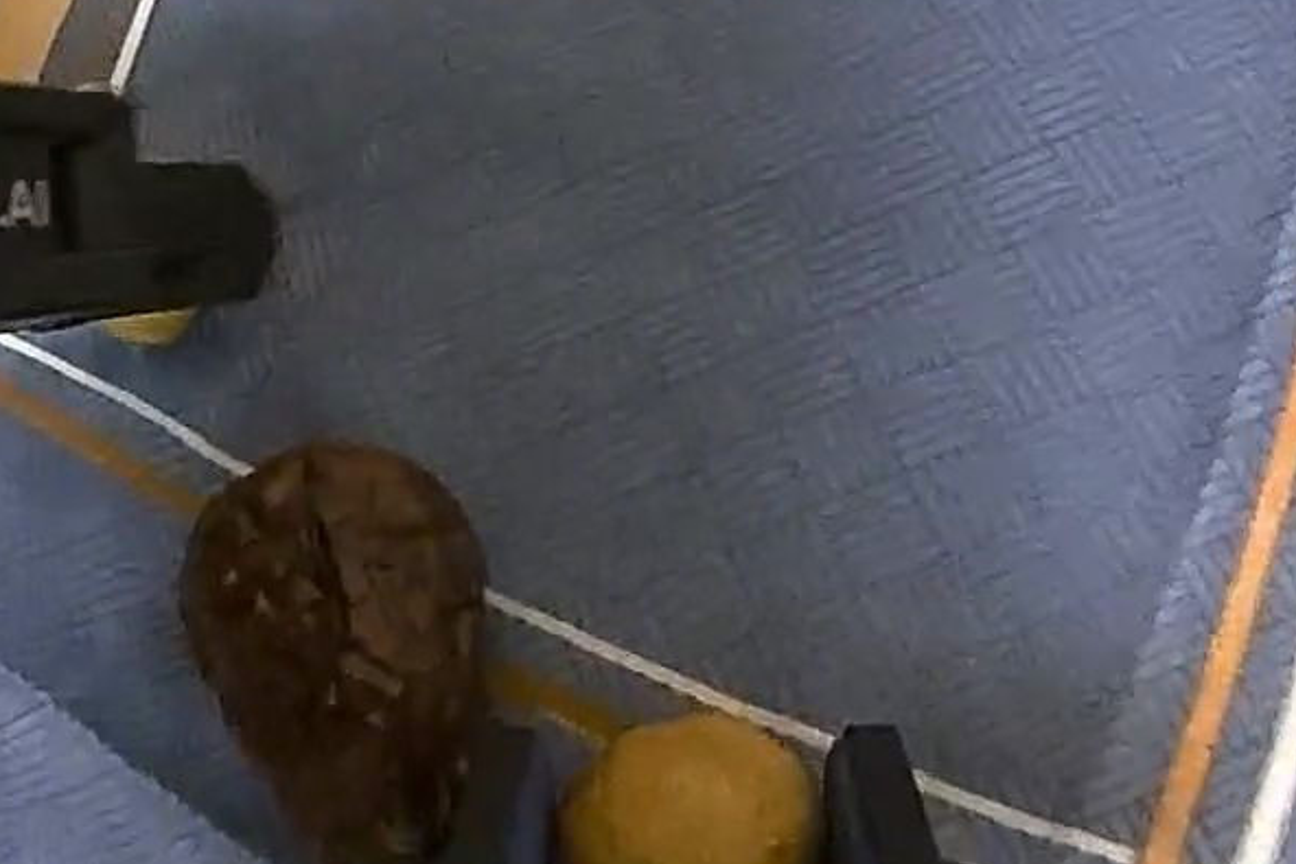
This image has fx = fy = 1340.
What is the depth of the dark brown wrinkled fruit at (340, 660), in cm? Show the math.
Actual size ≈ 3.2 cm
Edge pixels: (228, 723), (484, 580)
Apparent size = √((484 - 228)² + (723 - 580)²) = 293 px
Depth = focal length · actual size / apparent size = 1340 · 3.2 / 293 = 14.6 cm
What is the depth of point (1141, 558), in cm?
13.8
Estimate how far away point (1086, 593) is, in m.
0.14
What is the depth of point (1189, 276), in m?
0.15
